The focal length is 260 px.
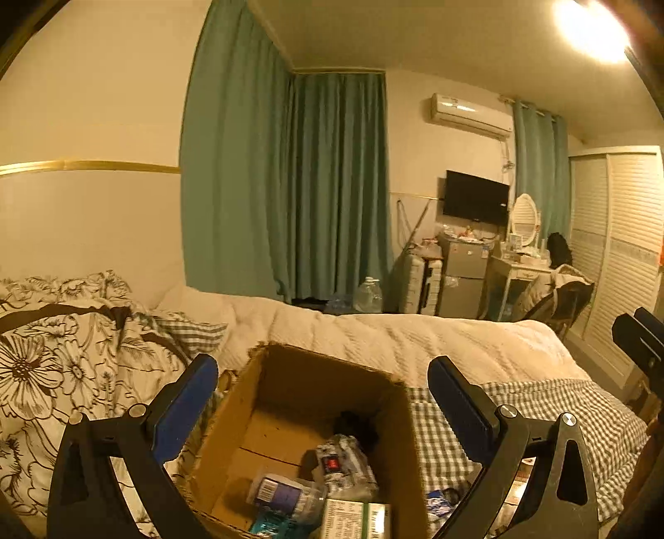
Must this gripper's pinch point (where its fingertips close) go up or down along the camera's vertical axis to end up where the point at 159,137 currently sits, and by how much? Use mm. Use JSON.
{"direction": "up", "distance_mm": 525}

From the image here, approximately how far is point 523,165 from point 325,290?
2.508 m

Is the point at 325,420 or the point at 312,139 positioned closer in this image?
the point at 325,420

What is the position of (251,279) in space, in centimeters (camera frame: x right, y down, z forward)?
(-46.2, -2.7, 163.3)

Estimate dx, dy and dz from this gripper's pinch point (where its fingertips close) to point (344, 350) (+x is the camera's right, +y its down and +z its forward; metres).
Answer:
(0.053, 0.127, 0.467)

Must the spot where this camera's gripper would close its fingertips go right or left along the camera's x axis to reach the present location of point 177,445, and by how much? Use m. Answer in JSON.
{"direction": "left", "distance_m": 0.051}

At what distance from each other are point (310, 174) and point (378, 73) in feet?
4.356

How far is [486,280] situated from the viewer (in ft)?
6.925

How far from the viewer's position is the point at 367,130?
6.762 ft

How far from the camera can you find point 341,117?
2081mm

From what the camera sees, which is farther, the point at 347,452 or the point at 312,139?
the point at 312,139

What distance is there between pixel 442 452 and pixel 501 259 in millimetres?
2169

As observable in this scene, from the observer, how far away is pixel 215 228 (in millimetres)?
1139

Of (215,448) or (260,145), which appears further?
(260,145)

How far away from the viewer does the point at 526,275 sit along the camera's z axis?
5.649 ft

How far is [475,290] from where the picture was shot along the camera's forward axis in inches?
77.06

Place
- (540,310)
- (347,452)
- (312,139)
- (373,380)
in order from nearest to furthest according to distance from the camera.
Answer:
(347,452)
(373,380)
(540,310)
(312,139)

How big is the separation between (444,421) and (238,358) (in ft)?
1.536

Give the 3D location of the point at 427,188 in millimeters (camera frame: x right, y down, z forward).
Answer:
(978, -882, 2115)

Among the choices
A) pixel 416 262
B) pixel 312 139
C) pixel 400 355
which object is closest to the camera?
pixel 400 355

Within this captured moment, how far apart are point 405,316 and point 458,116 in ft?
7.134

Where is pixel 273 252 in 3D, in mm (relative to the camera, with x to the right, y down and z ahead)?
(-403, -258, 2087)

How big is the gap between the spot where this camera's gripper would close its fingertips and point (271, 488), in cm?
22.6

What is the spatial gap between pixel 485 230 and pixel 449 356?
2.111m

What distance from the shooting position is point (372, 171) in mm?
2158

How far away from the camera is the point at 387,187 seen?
214.9 centimetres

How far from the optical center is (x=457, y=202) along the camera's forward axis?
2.055 meters
